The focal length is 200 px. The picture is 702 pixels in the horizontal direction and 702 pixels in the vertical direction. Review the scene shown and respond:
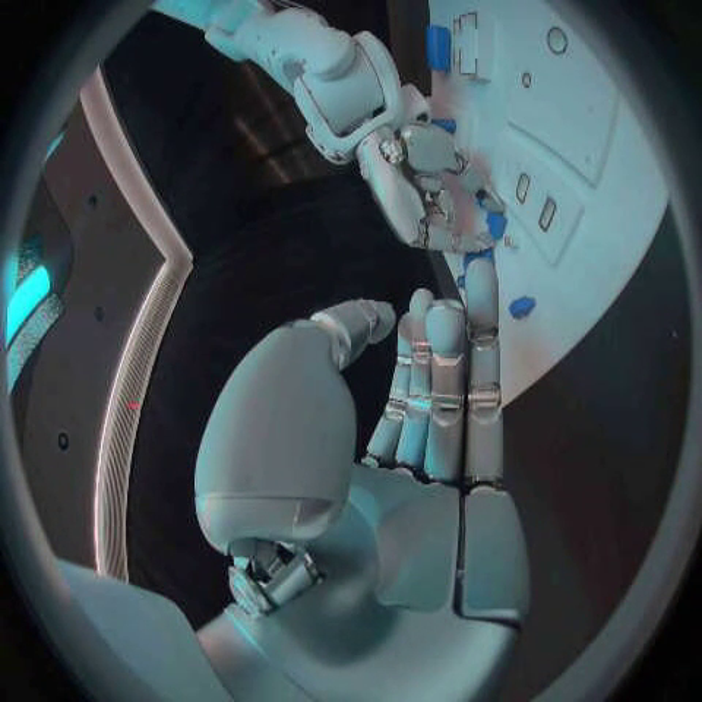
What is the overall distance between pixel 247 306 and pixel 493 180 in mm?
865

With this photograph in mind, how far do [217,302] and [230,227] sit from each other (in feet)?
1.61

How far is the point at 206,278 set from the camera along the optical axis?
91.0 centimetres

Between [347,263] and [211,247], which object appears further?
[211,247]

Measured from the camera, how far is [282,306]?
0.74 metres

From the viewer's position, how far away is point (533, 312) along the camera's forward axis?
145 mm

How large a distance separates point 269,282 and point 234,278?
9.39 inches

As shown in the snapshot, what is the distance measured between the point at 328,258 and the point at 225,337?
50.2 centimetres

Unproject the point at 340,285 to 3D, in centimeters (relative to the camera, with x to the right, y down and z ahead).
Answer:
(-5.7, -18.5, 71.8)

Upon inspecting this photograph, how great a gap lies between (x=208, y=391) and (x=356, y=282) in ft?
2.16

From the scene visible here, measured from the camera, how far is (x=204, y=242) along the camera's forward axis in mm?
1008

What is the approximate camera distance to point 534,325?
14.4 centimetres

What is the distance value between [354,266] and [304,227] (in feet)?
1.20

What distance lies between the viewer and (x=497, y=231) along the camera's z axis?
0.572 ft

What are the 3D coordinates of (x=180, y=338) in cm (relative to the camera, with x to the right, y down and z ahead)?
(-88.7, -4.2, 78.1)

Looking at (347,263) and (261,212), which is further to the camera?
(261,212)

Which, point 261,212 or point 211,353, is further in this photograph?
point 261,212

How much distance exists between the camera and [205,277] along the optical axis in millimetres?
919

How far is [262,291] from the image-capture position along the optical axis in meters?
0.79

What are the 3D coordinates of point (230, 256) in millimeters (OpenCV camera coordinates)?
(-694, -410, 935)

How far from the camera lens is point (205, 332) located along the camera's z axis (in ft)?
2.49
